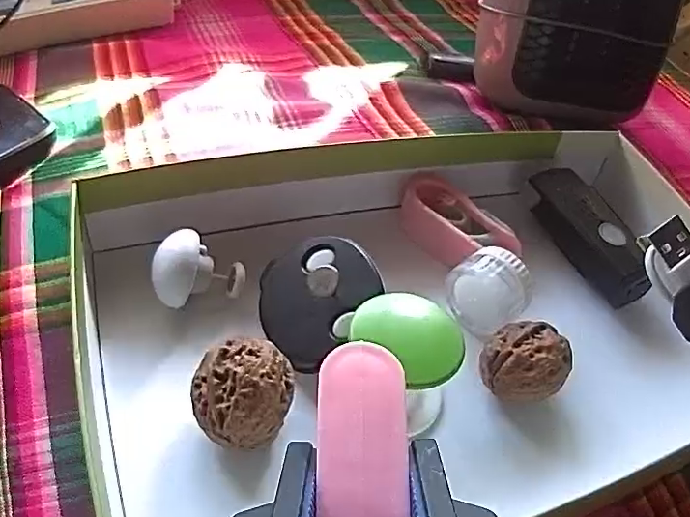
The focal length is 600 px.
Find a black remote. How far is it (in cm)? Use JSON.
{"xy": [591, 236], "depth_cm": 22.4}
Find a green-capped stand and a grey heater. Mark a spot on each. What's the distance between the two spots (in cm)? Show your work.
Green-capped stand: pixel (408, 334), depth ≈ 16.5 cm
Grey heater: pixel (582, 9), depth ≈ 26.7 cm
Difference across the image ≈ 19.3 cm
Depth difference = 26.7 - 16.5 = 10.2 cm
Straight-line distance = √(difference across the image² + depth difference²) = √(19.3² + 10.2²) = 21.8 cm
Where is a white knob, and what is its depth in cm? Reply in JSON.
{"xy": [181, 270], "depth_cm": 18.2}
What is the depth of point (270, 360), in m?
0.157
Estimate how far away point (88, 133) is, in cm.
25.5
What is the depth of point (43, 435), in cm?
16.0
